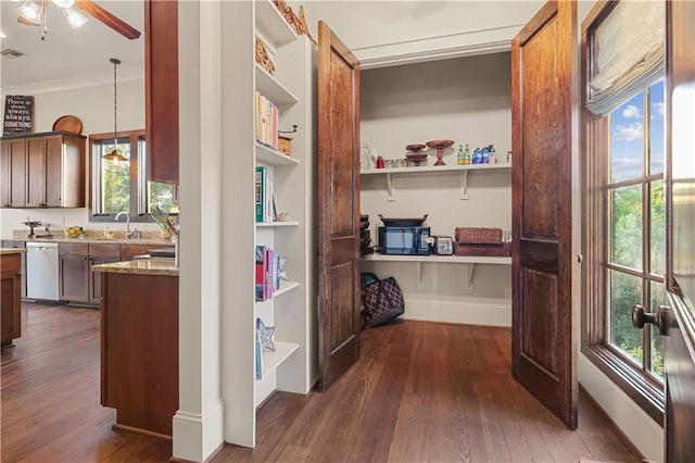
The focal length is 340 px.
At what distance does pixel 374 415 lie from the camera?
6.20 feet

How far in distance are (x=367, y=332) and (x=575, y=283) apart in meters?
2.03

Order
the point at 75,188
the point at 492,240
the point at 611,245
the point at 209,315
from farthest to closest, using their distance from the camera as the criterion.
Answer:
the point at 75,188 → the point at 492,240 → the point at 611,245 → the point at 209,315

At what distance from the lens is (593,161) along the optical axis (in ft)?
7.01

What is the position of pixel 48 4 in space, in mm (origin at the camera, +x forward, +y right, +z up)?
(3281, -2888, 2186)

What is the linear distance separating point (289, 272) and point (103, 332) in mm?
1026

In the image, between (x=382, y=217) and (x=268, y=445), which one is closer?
(x=268, y=445)

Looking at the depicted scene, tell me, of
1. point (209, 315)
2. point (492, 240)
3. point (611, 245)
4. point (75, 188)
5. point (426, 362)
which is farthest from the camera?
point (75, 188)

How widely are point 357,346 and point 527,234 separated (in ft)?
4.82

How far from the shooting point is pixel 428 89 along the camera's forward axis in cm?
371

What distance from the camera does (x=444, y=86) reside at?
3.66 meters

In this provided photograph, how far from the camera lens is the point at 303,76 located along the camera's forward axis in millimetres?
2152

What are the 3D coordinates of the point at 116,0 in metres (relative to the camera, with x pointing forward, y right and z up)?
(3.21, -2.18, 2.18)

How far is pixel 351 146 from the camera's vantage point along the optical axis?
8.39ft

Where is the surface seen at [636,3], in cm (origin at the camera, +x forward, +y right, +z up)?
(163, 138, 109)

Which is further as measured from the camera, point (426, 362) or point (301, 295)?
point (426, 362)

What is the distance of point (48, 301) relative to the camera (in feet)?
15.0

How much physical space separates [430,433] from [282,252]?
1.31m

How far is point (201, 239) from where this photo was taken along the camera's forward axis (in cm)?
151

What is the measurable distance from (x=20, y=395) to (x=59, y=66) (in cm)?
448

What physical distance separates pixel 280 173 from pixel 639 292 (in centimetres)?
212

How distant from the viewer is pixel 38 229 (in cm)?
520
